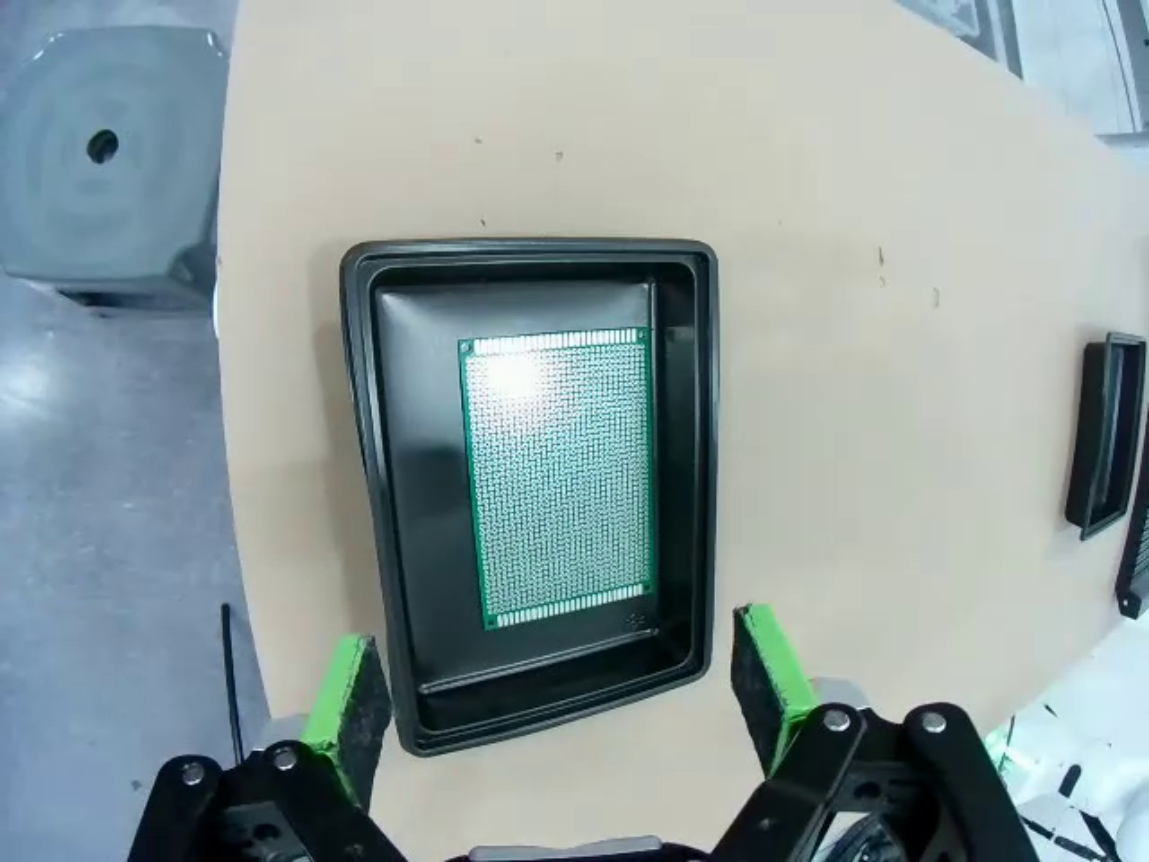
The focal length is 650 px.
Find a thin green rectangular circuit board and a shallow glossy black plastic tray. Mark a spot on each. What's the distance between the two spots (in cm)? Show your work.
Thin green rectangular circuit board: at (557, 403), depth ≈ 25.6 cm
Shallow glossy black plastic tray: at (469, 683), depth ≈ 25.9 cm
Offset across the image ≈ 12.3 cm
Depth offset = 25.9 − 25.6 = 0.3 cm
Total distance = √(offset across the image² + depth offset²) = √(12.3² + 0.3²) = 12.3 cm
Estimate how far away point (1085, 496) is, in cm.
45.0
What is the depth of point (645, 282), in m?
0.260
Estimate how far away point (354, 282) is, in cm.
18.6
